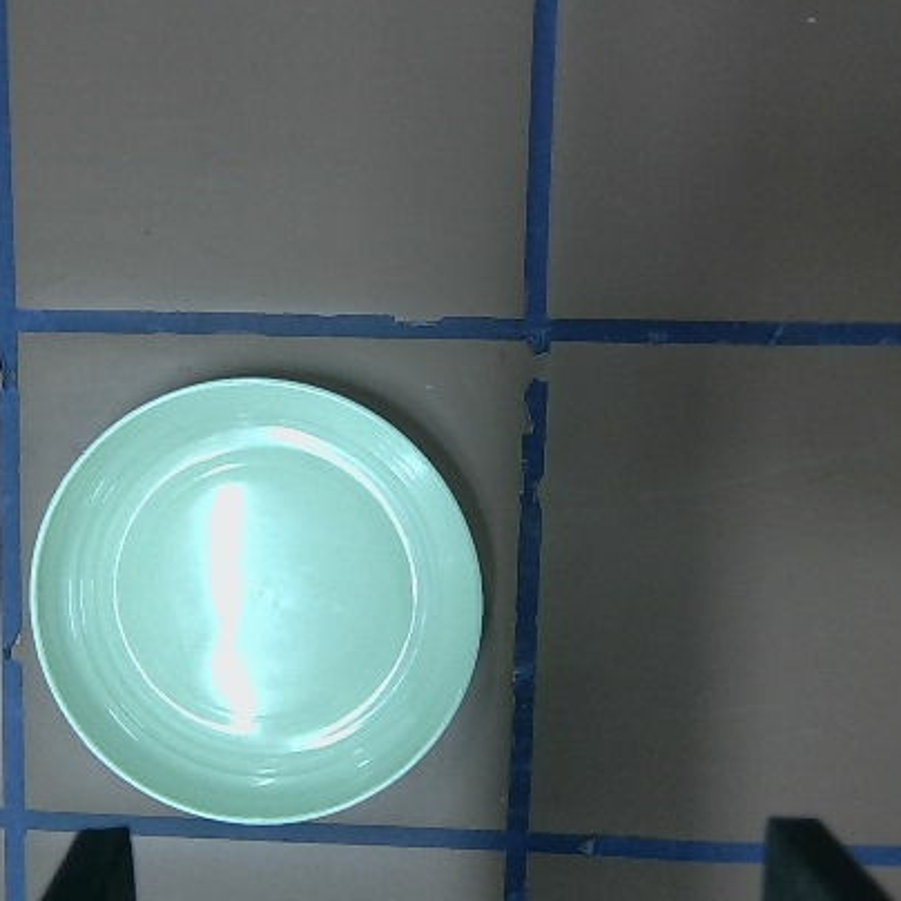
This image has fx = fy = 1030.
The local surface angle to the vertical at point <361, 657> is 89 deg.
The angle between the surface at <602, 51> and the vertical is 90 deg.
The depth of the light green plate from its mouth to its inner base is 0.5 inches.
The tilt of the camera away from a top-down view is 6 deg.
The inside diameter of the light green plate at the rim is 7.7 inches.
